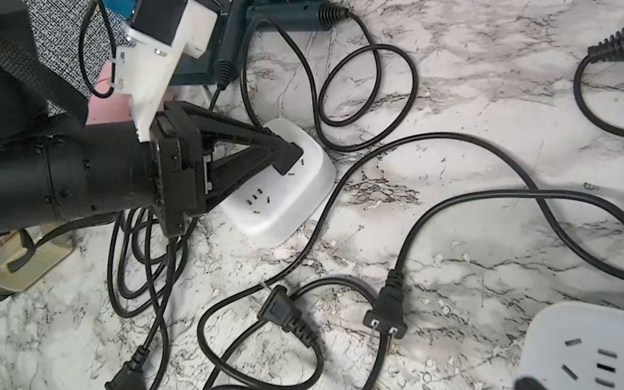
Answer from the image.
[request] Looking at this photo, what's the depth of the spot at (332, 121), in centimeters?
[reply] It's 39.8 centimeters away.
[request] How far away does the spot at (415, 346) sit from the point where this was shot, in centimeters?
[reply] I'd estimate 26.9 centimeters.
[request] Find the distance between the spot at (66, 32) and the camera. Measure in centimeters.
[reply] It's 66.8 centimeters away.
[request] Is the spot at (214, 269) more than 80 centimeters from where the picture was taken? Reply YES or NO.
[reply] NO
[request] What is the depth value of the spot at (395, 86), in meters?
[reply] About 0.388 meters from the camera.
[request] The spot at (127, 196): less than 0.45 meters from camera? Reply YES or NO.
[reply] YES
